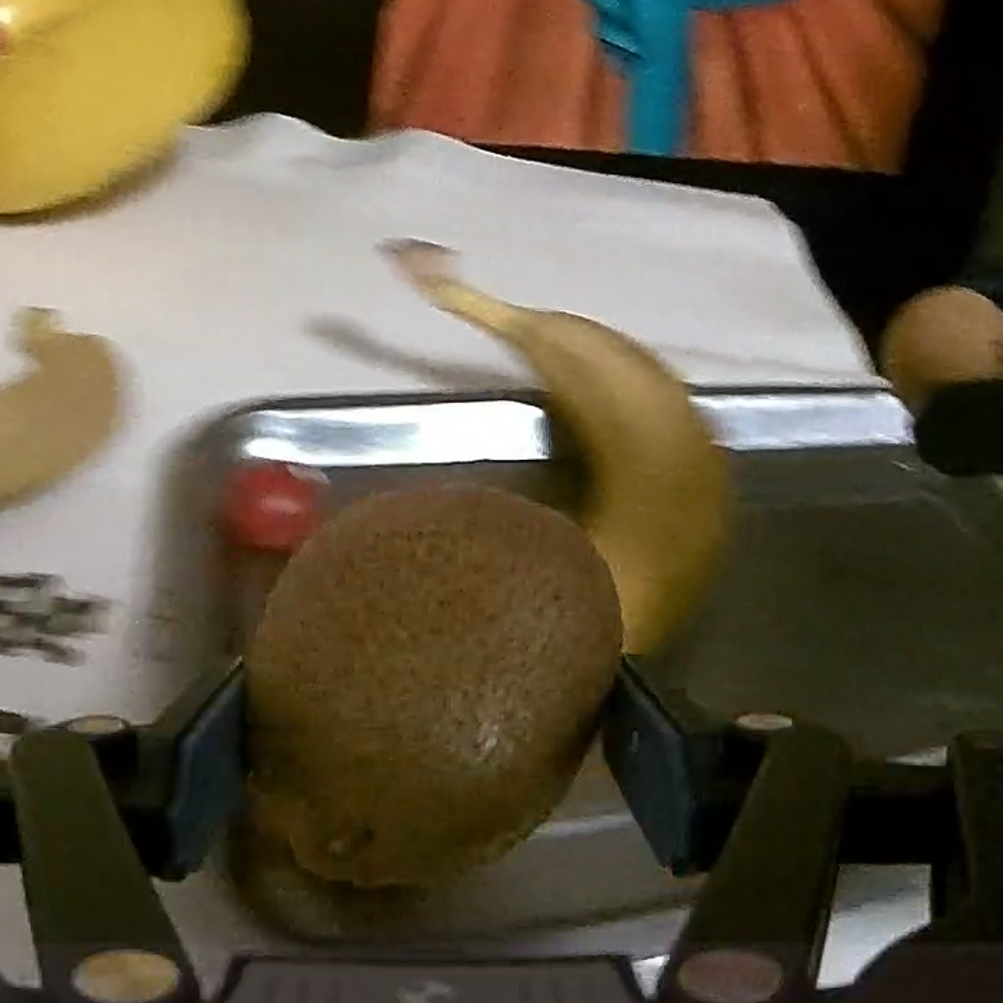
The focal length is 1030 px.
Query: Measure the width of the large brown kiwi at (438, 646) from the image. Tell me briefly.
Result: Looks like 4.9 centimetres.
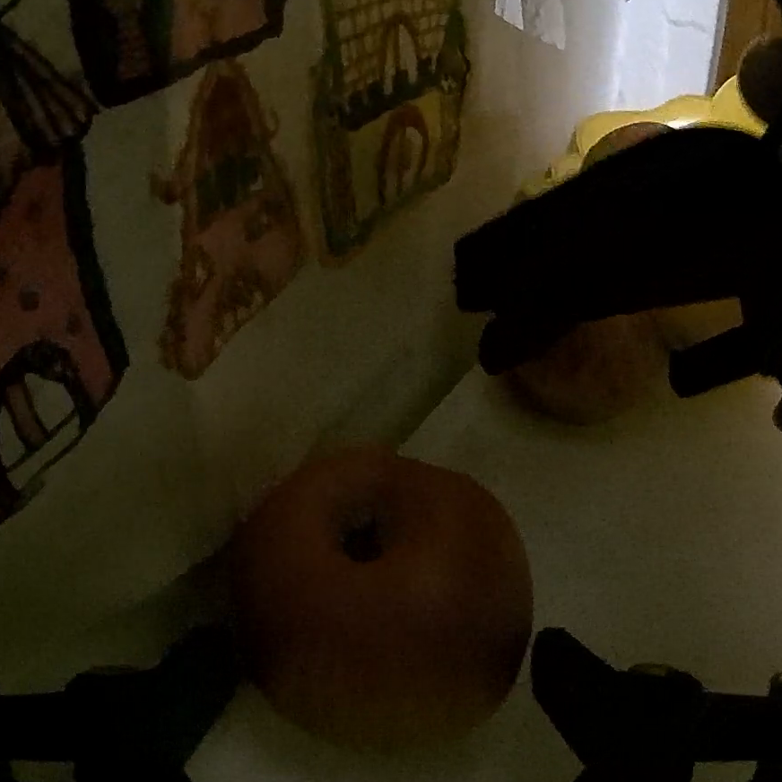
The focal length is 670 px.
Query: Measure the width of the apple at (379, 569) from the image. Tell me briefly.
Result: Looks like 6.0 centimetres.
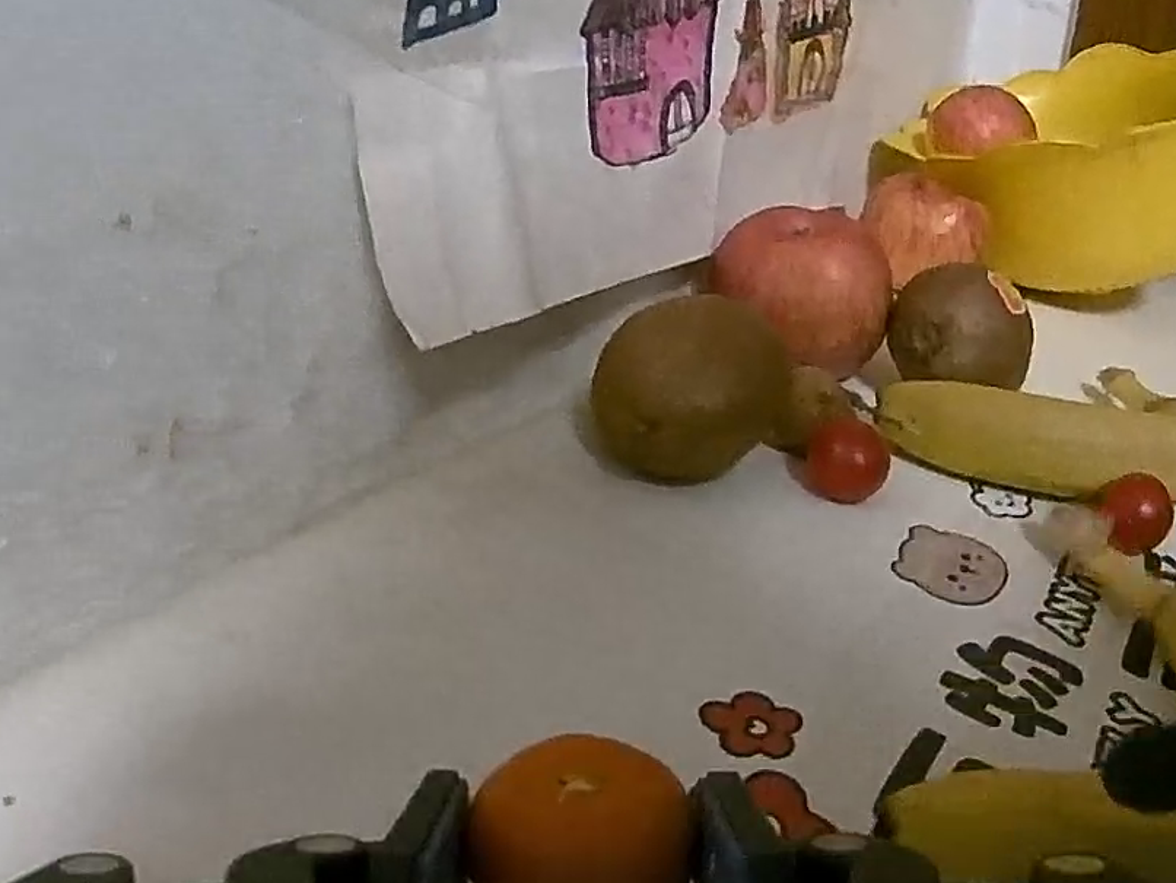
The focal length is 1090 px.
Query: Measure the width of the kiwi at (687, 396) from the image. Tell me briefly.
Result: Looks like 5.8 centimetres.
